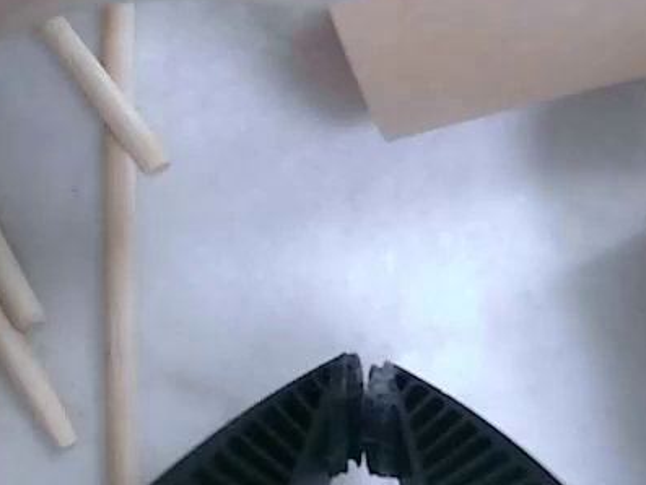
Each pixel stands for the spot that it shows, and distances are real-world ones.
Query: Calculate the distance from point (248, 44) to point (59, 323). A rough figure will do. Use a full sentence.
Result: The vector from point (248, 44) to point (59, 323) has a length of 0.07 meters.
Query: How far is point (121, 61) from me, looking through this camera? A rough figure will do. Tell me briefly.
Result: The z-distance from the camera to point (121, 61) is 0.16 meters.
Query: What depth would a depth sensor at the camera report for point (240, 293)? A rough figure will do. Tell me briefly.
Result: The range from the camera to point (240, 293) is 0.16 meters.
